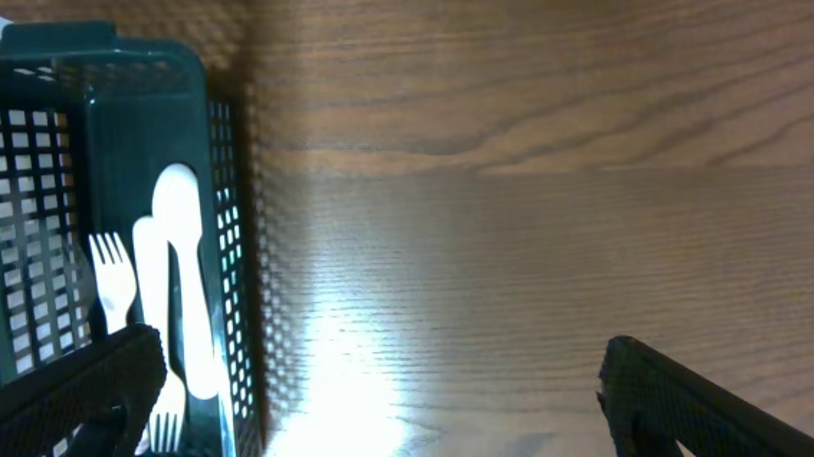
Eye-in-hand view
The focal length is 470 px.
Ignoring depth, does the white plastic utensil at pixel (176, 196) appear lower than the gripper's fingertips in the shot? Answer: No.
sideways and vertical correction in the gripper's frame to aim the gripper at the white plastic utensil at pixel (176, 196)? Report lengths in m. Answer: Left 0.131 m, down 0.053 m.
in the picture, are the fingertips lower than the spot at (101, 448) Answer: No.
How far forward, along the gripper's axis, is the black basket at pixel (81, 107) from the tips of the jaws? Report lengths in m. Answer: Approx. 0.219 m.
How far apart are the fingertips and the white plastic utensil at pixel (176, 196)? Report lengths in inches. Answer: Approx. 9.6 in.
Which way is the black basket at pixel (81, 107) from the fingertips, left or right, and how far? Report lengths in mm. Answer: Left 191 mm.
